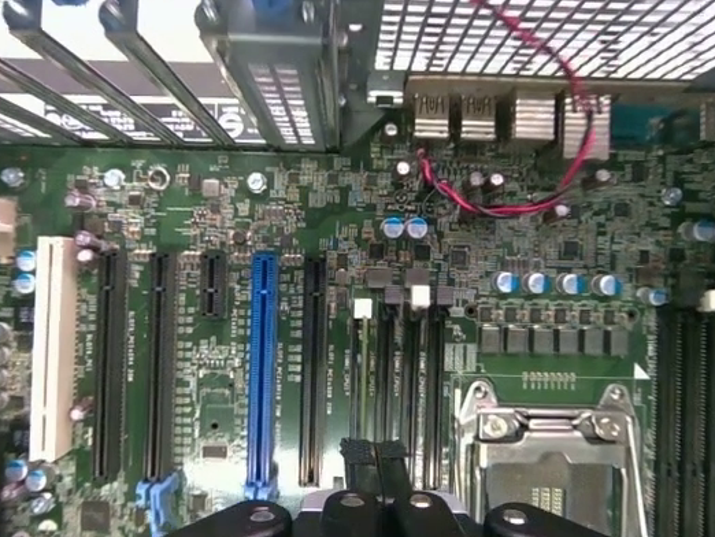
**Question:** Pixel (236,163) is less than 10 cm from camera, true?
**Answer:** no

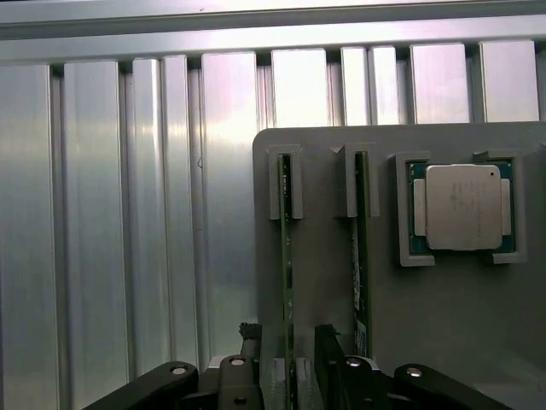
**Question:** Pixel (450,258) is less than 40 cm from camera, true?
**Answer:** yes

